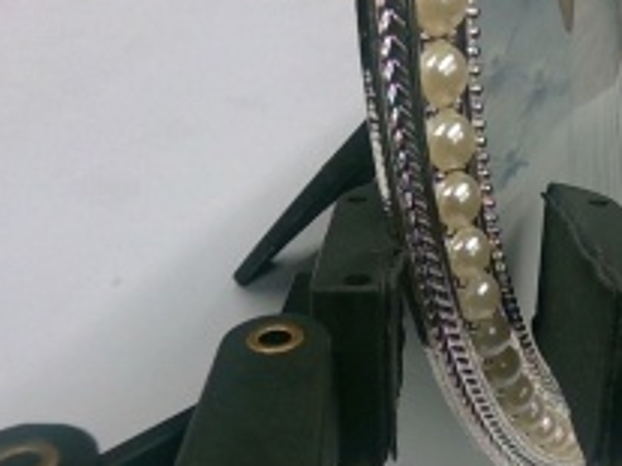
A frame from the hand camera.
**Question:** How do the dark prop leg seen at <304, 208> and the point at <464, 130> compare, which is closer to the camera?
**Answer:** the point at <464, 130>

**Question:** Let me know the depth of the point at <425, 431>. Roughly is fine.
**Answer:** around 17 centimetres

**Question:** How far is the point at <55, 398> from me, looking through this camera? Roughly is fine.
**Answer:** around 18 centimetres

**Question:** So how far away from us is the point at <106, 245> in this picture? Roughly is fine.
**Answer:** around 22 centimetres

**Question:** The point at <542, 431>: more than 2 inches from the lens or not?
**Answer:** yes

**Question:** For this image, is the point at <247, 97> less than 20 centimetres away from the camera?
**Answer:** no

